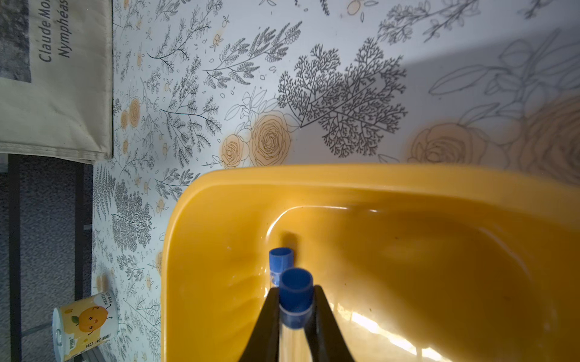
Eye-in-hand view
Q1. How much more must the gripper move forward for its fingers to be level with the small printed can located at (85, 322)? Use a full sentence.
A1. Projected onto the approach axis, the distance from the fingertips to the small printed can located at (85, 322) comes to 4.6 inches.

Q2. What's the remaining forward stroke to the yellow tray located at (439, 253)? Use a full sentence.
A2. To be level with the yellow tray, the gripper must still advance 0.2 inches.

Q3. Do you know how far the fingertips are from the floral table cover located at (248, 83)? Use a full sentence.
A3. The Euclidean distance from the gripper fingertips to the floral table cover is 5.7 inches.

Q4. To line the hand up with the small printed can located at (85, 322), how far left or right, and how far up or down? Use a full sentence.
A4. In its own frame, the gripper should go toward the small printed can located at (85, 322) by 12.2 inches left and 8.7 inches down.

Q5. Relative to my fingertips, how far to the side is the yellow tray? Use a full sentence.
A5. Measured sideways from the fingers, the position of the yellow tray is 2.6 inches right.

